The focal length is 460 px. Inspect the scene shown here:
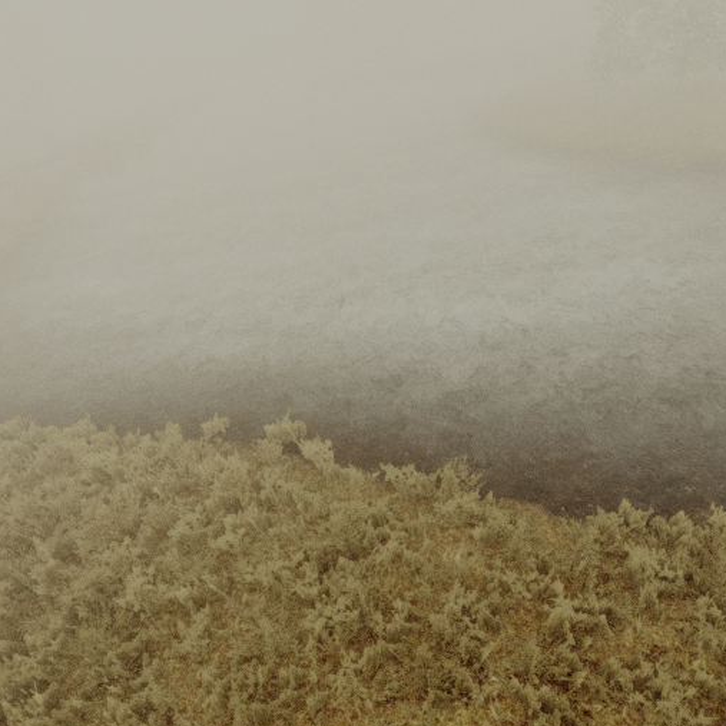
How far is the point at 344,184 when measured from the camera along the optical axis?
19.9m

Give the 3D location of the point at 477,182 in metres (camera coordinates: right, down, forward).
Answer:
(4.40, -6.85, 17.47)

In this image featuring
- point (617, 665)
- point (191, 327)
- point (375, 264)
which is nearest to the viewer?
point (617, 665)

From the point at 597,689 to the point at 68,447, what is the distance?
7841 millimetres

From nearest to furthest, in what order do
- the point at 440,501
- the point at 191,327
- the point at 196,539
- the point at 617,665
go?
the point at 617,665, the point at 440,501, the point at 196,539, the point at 191,327

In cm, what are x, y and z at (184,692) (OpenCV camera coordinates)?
(-178, 329, 457)

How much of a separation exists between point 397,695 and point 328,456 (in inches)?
116

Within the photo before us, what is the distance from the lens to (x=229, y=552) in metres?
5.63

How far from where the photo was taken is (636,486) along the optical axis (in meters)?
5.64

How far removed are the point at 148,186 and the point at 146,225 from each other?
7.28m

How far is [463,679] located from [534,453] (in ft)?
10.5

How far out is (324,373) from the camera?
8.76 m

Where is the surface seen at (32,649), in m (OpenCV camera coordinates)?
(-3.53, 3.08, 5.01)

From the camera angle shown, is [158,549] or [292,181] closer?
[158,549]

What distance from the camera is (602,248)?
37.7ft

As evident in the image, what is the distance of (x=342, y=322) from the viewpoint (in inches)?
405

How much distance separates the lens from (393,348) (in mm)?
9127

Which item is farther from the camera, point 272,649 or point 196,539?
point 196,539

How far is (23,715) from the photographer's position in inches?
176

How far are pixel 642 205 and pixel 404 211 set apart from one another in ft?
24.1

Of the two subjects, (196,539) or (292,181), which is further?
(292,181)
